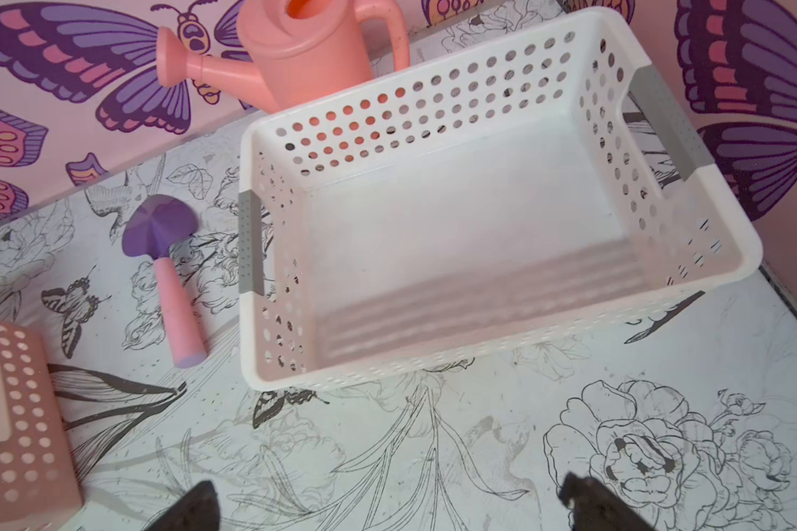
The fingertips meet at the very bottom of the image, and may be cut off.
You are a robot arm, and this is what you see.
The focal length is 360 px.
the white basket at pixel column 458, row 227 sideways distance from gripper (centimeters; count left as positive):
-5.3
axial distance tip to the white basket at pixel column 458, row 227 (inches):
9.6
